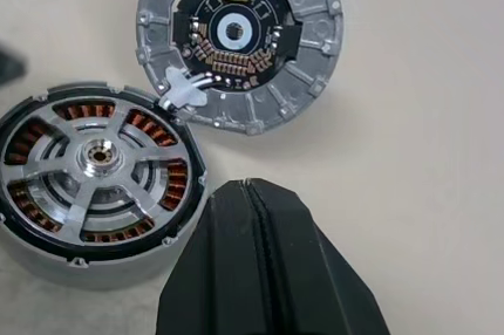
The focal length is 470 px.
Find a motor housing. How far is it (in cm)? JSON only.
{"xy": [33, 253], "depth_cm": 17.4}
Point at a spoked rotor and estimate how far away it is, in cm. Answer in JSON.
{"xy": [99, 169], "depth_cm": 19.3}
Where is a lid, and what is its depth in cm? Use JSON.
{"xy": [235, 41], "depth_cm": 20.5}
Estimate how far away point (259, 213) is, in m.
0.08
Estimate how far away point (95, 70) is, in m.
0.27
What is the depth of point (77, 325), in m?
0.18
